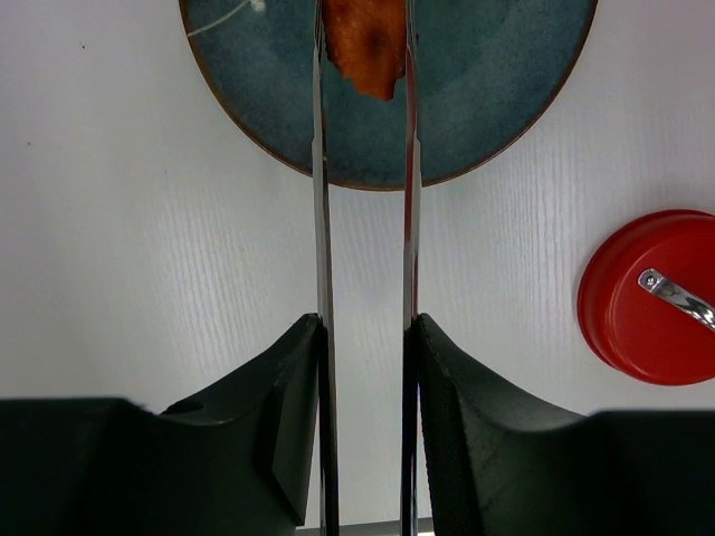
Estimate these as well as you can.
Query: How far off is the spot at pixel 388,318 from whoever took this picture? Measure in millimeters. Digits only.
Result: 285
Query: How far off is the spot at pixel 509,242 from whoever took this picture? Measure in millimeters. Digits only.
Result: 270
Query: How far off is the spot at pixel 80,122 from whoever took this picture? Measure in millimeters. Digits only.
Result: 262
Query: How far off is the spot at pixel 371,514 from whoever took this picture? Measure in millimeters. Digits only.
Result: 322
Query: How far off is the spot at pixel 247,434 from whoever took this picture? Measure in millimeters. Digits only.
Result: 61
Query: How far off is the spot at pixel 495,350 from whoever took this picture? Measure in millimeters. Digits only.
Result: 287
